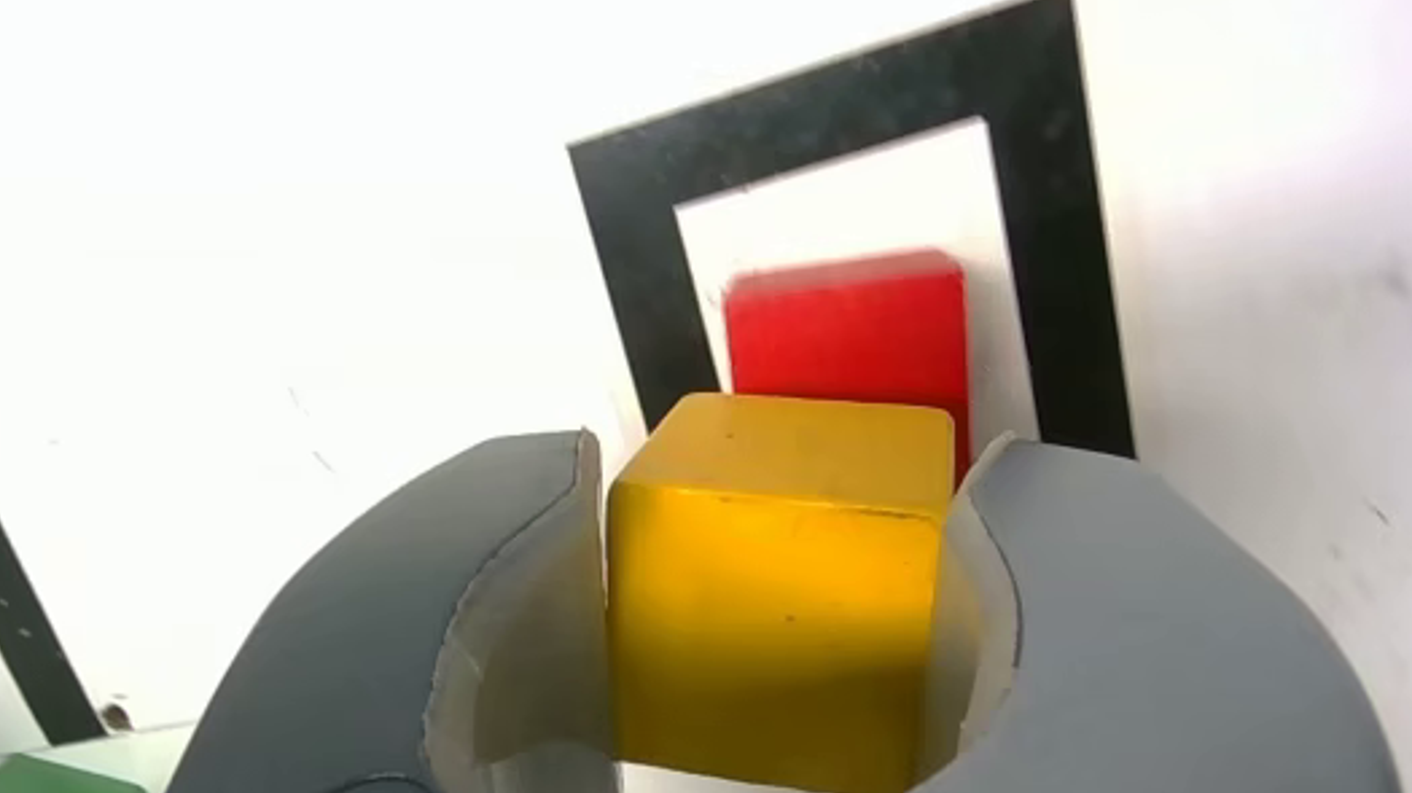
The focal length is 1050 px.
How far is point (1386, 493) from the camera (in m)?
0.210
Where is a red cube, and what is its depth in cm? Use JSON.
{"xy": [867, 329], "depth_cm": 17.8}
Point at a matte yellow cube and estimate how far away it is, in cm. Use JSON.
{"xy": [773, 522], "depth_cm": 11.9}
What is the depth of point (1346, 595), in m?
0.219
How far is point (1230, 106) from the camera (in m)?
0.192
